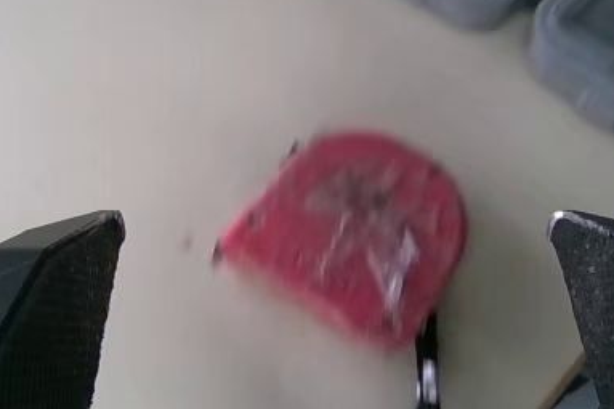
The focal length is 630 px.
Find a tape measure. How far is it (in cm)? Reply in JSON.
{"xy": [351, 230], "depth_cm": 17.1}
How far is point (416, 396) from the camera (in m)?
0.168
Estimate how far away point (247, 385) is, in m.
0.169
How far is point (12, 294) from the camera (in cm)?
6.8
